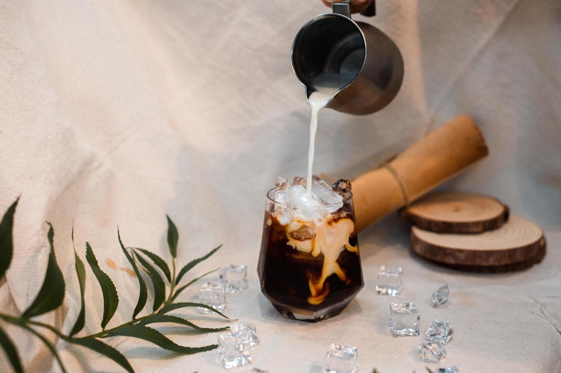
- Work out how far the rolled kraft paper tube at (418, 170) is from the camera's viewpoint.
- roughly 77.6 centimetres
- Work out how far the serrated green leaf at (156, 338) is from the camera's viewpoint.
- roughly 56.9 centimetres
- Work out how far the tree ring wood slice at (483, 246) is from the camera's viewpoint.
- roughly 72.8 centimetres
